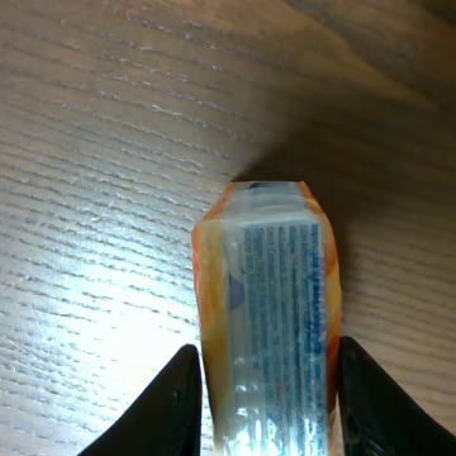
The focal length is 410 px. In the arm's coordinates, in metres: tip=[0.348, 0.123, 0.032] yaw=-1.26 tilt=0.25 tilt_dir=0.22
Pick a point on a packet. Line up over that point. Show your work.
Packet: pixel (265, 248)
Spot straight below the gripper: (258, 377)
Offset right in the picture ≈ 0.001 m
Offset up in the picture ≈ 0.032 m
Picture right, in the arm's axes = (cos(yaw), sin(yaw)) = (cos(-1.26), sin(-1.26)) = (0.306, -0.952)
Picture up, in the arm's axes = (-sin(yaw), cos(yaw)) = (0.952, 0.306)
Move = offset right × picture right + offset up × picture up = 0.001 × (0.306, -0.952) + 0.032 × (0.952, 0.306) = (0.031, 0.009) m
New position = tip + move = (0.348, 0.123) + (0.031, 0.009) = (0.379, 0.132) m
Length of the move = √(0.031² + 0.009²) = 0.032 m
Already lined up (within 0.02 m)? 0.032 ≥ 0.02, so no
